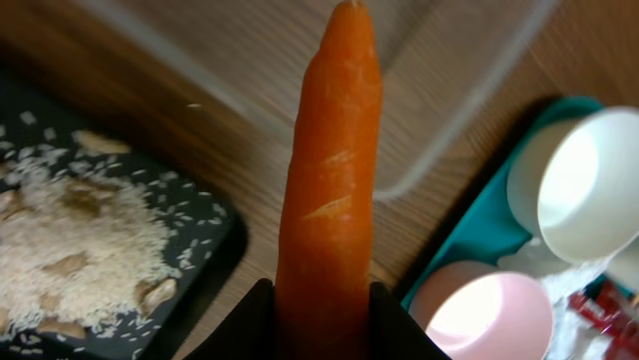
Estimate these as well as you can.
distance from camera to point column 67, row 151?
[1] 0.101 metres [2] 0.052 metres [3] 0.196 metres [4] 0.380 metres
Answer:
3
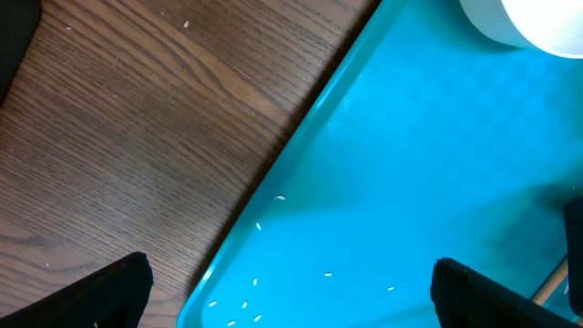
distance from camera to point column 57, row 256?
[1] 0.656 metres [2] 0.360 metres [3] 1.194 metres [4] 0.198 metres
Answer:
4
